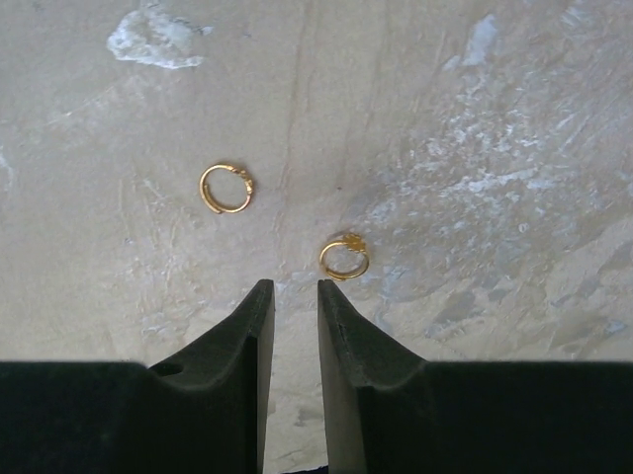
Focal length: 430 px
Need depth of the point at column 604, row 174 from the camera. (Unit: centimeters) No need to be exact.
About 17 centimeters from the camera.

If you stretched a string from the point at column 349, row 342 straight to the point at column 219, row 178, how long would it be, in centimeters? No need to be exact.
11 centimeters

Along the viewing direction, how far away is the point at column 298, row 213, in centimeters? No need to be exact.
18 centimeters.

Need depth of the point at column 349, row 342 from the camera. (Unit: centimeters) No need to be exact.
Roughly 9 centimeters.

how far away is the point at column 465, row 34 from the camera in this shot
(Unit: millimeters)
Close to 148 millimeters.

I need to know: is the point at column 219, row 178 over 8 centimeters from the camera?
yes

